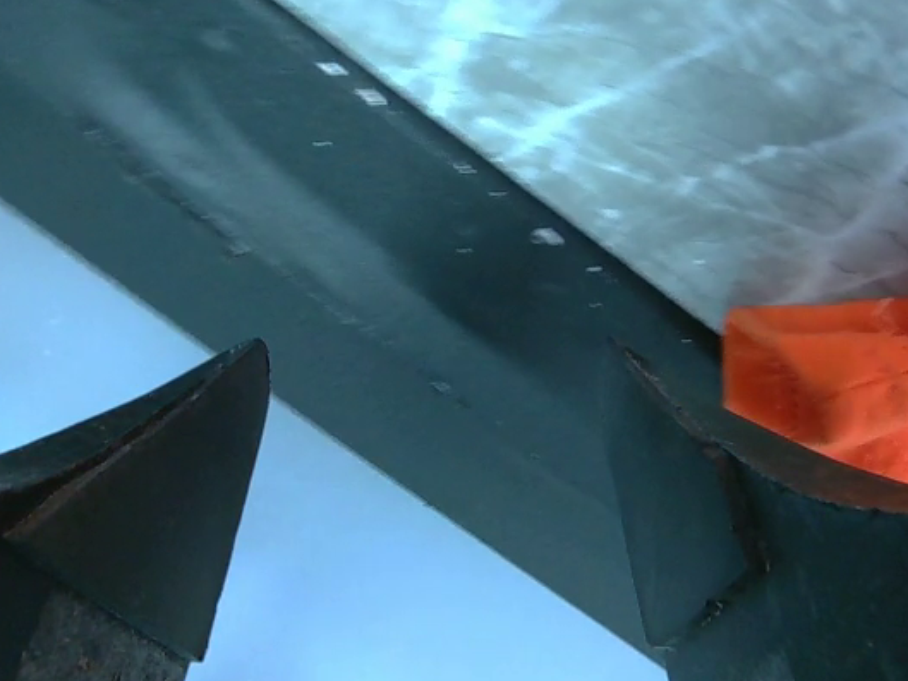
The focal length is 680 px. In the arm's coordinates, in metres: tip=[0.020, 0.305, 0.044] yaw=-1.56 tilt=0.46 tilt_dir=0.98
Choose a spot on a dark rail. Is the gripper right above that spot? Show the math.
Dark rail: at (407, 295)
Where the gripper would land: (481, 282)
Gap right in the picture: about -0.020 m
Gap up in the picture: about -0.009 m
Picture right, in the arm's axes = (cos(yaw), sin(yaw)) = (cos(-1.56), sin(-1.56)) = (0.011, -1.000)
Picture up, in the arm's axes = (-sin(yaw), cos(yaw)) = (1.000, 0.011)
Move = gap right * picture right + gap up * picture up = -0.020 * (0.011, -1.000) + (-0.009) * (1.000, 0.011) = (-0.009, 0.020) m
Goal = tip + move = (0.020, 0.305) + (-0.009, 0.020) = (0.011, 0.325) m
Distance to move = sqrt((-0.009)^2 + 0.020^2) = 0.022 m
Lined up (within 0.02 m)? 0.022 >= 0.02, so no
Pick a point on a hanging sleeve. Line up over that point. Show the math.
Hanging sleeve: at (871, 381)
Where the gripper would land: (481, 282)
Gap right in the picture: about 0.087 m
Gap up in the picture: about 0.008 m, after correcting for the viewing angle (in raw pixels, the point is below the landing spot)
Picture right, in the arm's axes = (cos(yaw), sin(yaw)) = (cos(-1.56), sin(-1.56)) = (0.011, -1.000)
Picture up, in the arm's axes = (-sin(yaw), cos(yaw)) = (1.000, 0.011)
Move = gap right * picture right + gap up * picture up = 0.087 * (0.011, -1.000) + 0.008 * (1.000, 0.011) = (0.009, -0.087) m
Goal = tip + move = (0.020, 0.305) + (0.009, -0.087) = (0.029, 0.218) m
Distance to move = sqrt(0.009^2 + (-0.087)^2) = 0.087 m
Lined up already (within 0.02 m)? 0.087 >= 0.02, so no
